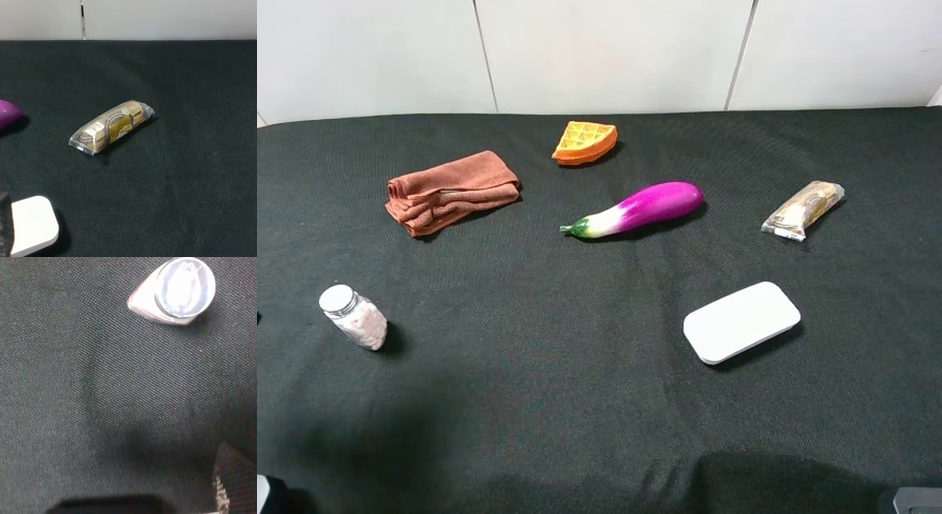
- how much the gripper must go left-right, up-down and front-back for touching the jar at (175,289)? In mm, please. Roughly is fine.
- 41 mm right, 55 mm up and 79 mm forward
